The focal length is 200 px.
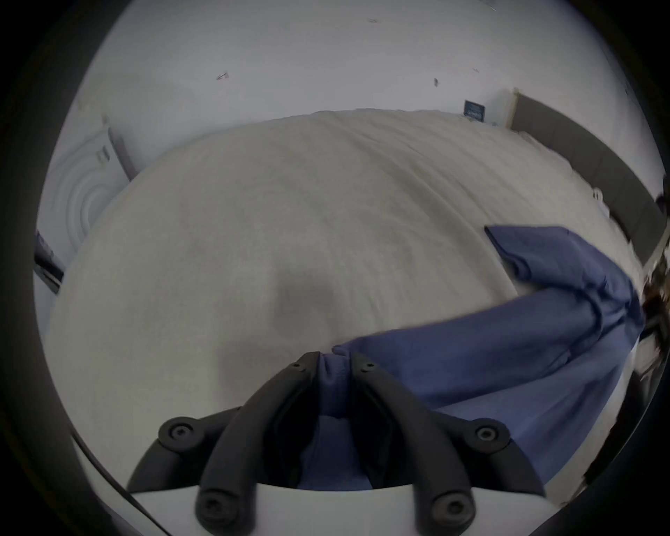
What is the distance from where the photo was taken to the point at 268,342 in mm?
119

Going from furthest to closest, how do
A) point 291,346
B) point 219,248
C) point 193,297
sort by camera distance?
point 219,248 → point 193,297 → point 291,346

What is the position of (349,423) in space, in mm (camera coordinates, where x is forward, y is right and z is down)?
(82, 7, 79)

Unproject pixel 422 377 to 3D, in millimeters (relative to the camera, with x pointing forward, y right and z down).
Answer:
(99, 51, 64)

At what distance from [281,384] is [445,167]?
13.52 inches

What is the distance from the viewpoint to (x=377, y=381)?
7.4 centimetres

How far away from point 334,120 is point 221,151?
1.075 feet

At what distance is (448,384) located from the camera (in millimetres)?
94

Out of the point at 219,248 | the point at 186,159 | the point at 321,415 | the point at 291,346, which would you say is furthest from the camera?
the point at 186,159

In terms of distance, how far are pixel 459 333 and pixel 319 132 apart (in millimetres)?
457

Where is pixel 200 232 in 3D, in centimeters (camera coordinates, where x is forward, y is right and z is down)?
(18.7, -15.2, -4.0)

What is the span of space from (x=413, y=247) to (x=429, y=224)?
38 mm

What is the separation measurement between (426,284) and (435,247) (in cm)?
4.1

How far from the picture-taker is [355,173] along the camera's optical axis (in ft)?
0.783

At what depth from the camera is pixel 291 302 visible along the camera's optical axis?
0.445 feet

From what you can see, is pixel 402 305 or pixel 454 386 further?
pixel 402 305

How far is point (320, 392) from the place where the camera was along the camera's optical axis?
0.085 m

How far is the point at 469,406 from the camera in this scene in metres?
0.078

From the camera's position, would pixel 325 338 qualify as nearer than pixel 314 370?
No

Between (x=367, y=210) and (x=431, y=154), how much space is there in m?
0.224

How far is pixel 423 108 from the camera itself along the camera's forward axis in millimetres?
719

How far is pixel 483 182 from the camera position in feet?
0.772

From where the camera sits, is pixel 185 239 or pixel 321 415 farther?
pixel 185 239
